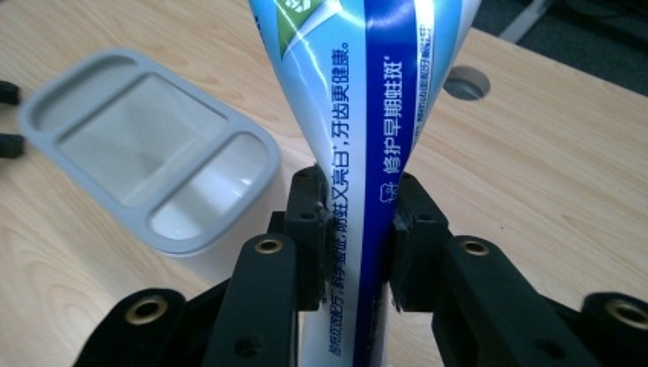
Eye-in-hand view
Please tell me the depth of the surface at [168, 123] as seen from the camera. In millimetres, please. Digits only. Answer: 193
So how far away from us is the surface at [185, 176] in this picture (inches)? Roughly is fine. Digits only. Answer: 6
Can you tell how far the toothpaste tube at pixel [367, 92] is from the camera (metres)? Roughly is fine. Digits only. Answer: 0.07
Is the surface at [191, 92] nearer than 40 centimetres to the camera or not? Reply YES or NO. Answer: YES
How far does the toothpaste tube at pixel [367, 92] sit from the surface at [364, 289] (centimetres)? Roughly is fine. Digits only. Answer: 5
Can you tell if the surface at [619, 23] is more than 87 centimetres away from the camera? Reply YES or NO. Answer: YES
